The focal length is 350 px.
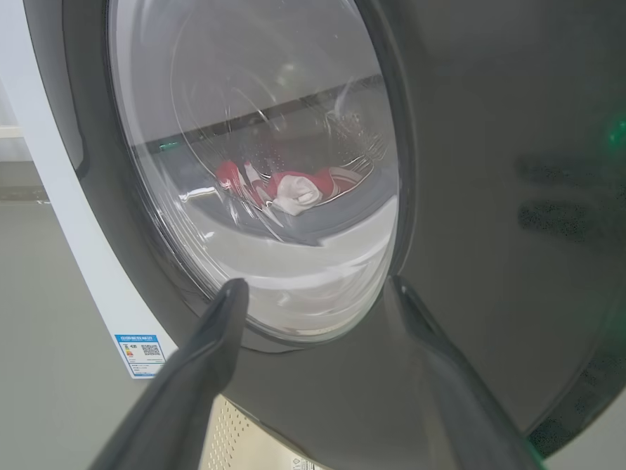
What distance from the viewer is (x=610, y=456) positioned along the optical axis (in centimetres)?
50.0

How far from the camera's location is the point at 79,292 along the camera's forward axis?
0.821m

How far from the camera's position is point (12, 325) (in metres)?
0.738

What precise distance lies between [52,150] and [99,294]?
0.219m

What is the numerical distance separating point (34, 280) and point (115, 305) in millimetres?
554

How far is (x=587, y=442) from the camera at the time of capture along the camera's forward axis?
0.517 m

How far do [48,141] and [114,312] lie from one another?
26.6cm

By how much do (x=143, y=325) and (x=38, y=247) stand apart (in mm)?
715

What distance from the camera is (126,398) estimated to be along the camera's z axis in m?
0.591

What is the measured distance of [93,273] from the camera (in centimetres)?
47.1

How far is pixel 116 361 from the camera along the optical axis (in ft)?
2.167

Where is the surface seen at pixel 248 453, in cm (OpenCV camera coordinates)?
(-9.8, 33.1, 51.5)

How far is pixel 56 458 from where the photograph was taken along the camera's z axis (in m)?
0.511

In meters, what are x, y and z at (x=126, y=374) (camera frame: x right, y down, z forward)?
(-0.348, 0.261, 0.633)

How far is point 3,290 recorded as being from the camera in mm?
833

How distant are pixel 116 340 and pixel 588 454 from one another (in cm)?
76.0

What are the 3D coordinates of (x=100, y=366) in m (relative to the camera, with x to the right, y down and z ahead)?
(-0.408, 0.253, 0.652)
